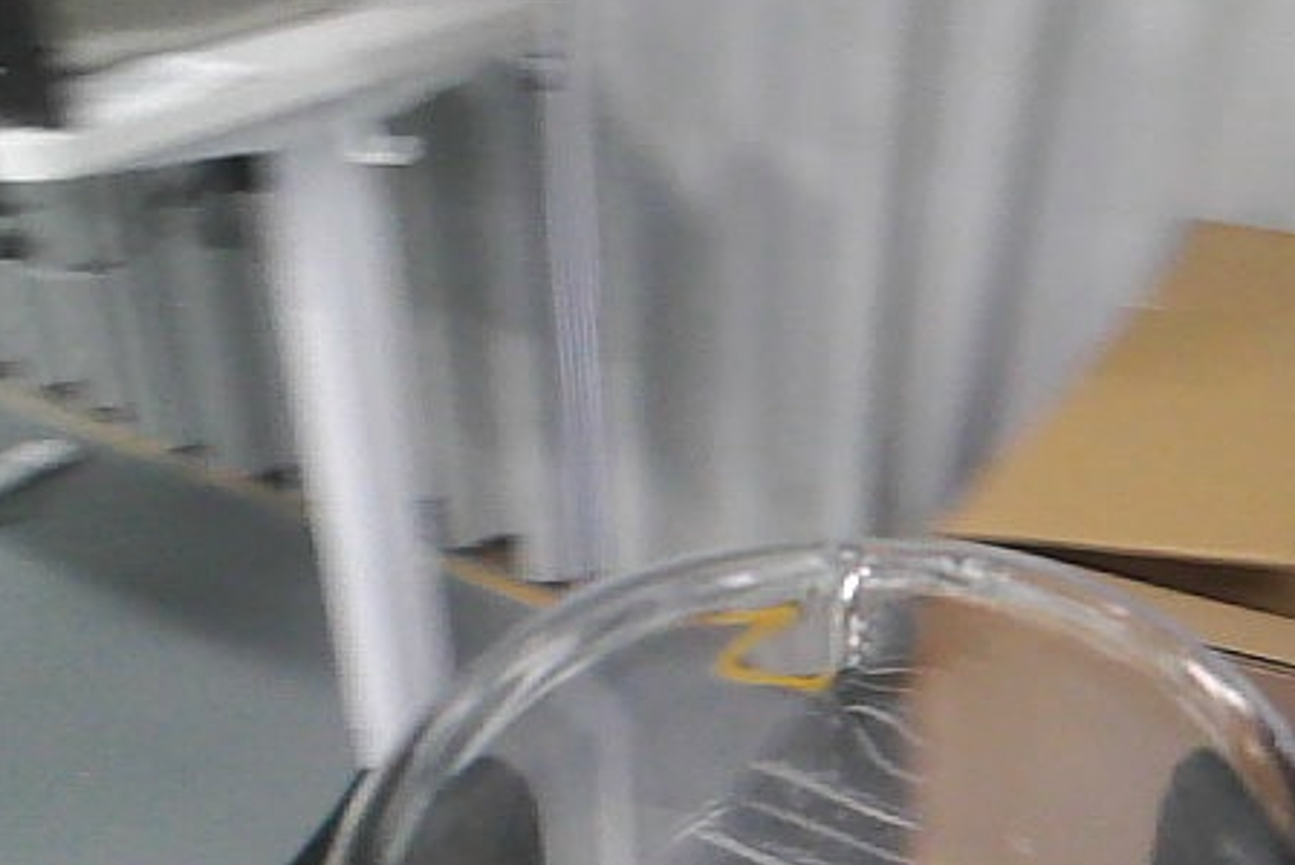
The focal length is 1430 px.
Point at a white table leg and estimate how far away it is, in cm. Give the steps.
Position in the image: (365, 394)
Opposite edges: (301, 461), (409, 444)
Size in pixels = sqrt((409 - 301)^2 + (461 - 444)^2) = 109 px
True size: about 9.0 cm
Distance = focal length * true size / size in pixels = 1430 * 9.0 / 109 = 118.1 cm
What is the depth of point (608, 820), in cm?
11.8
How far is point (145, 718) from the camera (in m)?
1.666
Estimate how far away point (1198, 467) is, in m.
0.912
